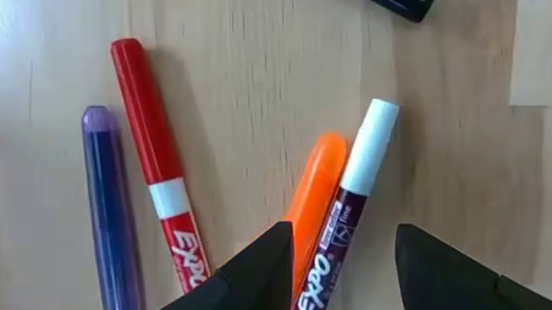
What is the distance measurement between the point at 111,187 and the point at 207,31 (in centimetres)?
6.2

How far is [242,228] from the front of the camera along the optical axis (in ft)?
0.442

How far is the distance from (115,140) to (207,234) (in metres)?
0.045

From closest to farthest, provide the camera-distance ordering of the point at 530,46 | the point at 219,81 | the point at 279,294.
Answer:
the point at 279,294 < the point at 530,46 < the point at 219,81

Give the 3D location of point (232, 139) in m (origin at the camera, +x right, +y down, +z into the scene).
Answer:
(-0.014, -0.005, 0.134)

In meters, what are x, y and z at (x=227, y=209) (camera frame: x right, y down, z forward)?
(-0.016, 0.019, 0.136)

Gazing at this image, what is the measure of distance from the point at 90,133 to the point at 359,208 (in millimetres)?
93

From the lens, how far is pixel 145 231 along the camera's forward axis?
0.473ft

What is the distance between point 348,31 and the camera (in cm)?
12.1

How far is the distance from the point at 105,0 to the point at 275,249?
108mm

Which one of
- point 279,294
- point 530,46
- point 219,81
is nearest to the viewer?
point 279,294

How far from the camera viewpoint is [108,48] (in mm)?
143

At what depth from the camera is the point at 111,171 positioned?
141 mm

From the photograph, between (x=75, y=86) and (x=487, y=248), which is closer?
(x=487, y=248)

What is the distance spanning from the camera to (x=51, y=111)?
0.495ft

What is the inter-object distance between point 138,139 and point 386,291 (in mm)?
94

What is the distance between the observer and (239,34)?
13.1cm

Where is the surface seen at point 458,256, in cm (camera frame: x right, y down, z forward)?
(3.9, 2.2, 8.0)

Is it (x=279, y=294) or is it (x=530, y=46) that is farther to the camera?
(x=530, y=46)

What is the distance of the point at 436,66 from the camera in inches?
4.53

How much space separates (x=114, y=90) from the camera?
5.66 inches

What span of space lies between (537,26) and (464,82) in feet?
0.082
